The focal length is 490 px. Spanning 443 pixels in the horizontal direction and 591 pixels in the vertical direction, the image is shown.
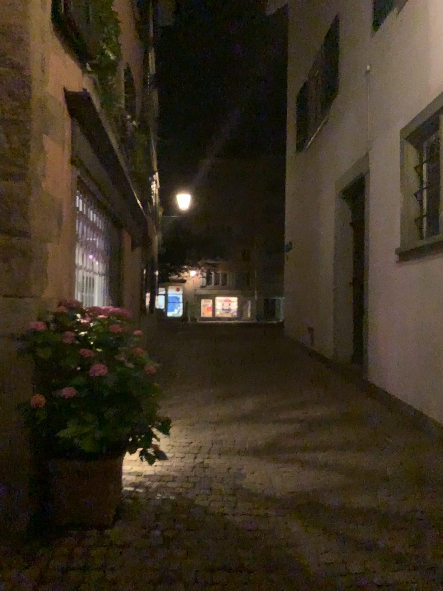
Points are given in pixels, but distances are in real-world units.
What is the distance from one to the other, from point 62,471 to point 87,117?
250 centimetres

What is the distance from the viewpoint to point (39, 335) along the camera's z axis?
9.23ft

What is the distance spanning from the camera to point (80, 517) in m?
2.93

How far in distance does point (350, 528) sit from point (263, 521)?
0.53 metres

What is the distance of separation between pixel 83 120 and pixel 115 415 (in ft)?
7.16

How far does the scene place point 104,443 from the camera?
280 centimetres

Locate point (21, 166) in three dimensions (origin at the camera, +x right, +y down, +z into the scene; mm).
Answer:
(-1150, -707, 2844)

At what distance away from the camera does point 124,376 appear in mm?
3051

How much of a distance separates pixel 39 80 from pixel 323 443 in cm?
367

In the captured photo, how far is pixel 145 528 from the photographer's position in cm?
289

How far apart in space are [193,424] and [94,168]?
2.65 m

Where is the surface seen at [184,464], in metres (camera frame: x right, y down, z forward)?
(-0.29, 1.40, 3.95)

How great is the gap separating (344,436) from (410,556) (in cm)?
198

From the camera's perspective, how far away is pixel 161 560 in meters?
2.58

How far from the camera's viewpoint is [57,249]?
131 inches

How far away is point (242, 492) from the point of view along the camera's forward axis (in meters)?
3.47

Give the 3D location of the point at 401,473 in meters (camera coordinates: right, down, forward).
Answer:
(1.39, 1.41, 3.79)

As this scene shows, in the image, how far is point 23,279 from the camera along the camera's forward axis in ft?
9.43
